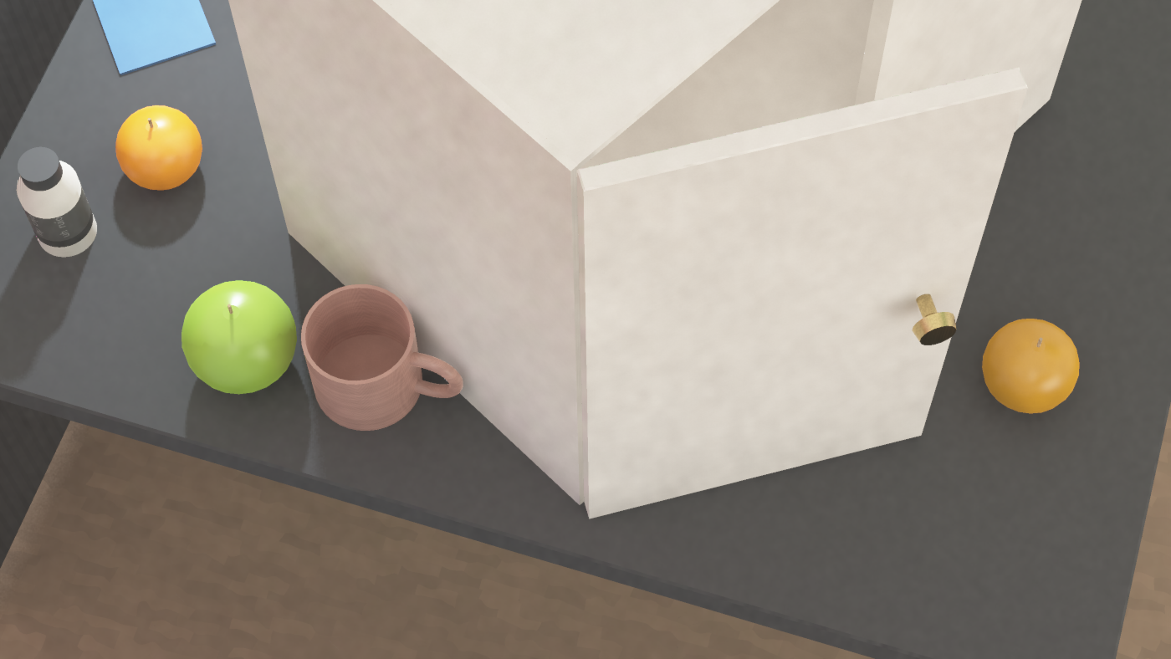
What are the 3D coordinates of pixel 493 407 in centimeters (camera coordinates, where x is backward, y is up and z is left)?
(-155.1, -5.6, 6.6)

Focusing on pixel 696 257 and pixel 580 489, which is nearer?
pixel 696 257

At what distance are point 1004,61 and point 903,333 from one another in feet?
0.842

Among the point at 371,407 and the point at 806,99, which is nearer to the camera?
the point at 806,99

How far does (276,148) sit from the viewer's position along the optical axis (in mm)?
1531

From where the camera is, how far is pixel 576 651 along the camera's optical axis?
2145mm

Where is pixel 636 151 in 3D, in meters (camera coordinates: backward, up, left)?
(-1.418, 0.117, -0.034)

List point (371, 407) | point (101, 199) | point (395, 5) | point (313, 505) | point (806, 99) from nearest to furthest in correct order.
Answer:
point (395, 5) < point (806, 99) < point (371, 407) < point (101, 199) < point (313, 505)

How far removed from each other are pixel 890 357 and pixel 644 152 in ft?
0.698

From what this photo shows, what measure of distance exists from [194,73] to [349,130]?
1.266 ft

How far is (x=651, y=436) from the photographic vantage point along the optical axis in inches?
56.83

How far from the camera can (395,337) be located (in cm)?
160.2

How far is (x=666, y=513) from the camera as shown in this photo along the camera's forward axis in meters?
1.545

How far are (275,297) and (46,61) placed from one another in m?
0.537

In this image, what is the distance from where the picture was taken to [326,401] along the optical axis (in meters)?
1.554

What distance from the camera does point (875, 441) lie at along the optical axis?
1555 mm

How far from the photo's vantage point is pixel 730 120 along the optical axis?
1.429 meters

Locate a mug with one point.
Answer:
[366, 349]
